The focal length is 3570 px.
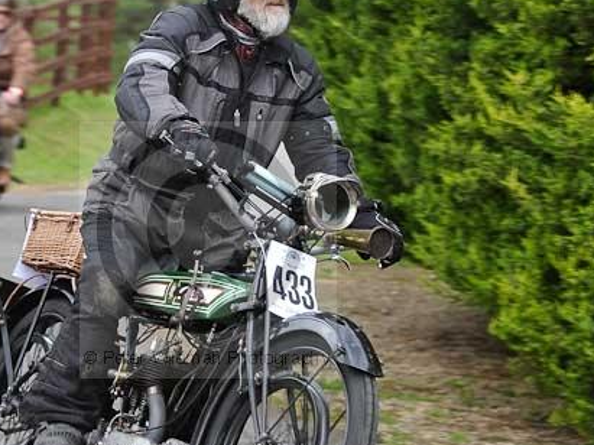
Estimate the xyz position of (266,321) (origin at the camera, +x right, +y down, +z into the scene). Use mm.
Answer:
(-97, 318, 11452)

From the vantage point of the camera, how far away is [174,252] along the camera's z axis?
41.2ft

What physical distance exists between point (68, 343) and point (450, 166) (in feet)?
16.1

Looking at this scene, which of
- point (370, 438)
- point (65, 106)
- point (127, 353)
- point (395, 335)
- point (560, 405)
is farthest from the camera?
point (65, 106)

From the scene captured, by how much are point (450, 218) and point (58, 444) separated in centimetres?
520

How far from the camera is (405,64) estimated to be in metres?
19.1

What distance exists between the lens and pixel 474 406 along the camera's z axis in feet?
61.2

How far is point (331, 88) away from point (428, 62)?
346cm

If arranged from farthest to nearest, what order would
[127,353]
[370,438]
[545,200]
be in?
[545,200]
[127,353]
[370,438]

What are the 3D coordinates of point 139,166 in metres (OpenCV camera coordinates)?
(-0.55, -0.19, 12.41)

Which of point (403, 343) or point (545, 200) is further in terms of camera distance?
point (403, 343)

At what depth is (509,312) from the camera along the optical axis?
16.0 m

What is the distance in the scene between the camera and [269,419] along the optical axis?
11372 mm

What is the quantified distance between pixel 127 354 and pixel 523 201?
11.9 feet

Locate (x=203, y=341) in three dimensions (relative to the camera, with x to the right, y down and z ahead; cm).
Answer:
(-32, 41, 1217)

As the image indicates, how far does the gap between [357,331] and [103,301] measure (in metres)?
1.67

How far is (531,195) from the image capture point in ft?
51.7

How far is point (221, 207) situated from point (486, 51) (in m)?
4.74

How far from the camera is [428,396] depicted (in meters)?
19.0

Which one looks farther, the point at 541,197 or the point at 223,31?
the point at 541,197

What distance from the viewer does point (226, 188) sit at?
11.7 metres

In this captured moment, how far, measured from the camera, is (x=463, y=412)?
18364 millimetres

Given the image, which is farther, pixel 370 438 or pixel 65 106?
pixel 65 106
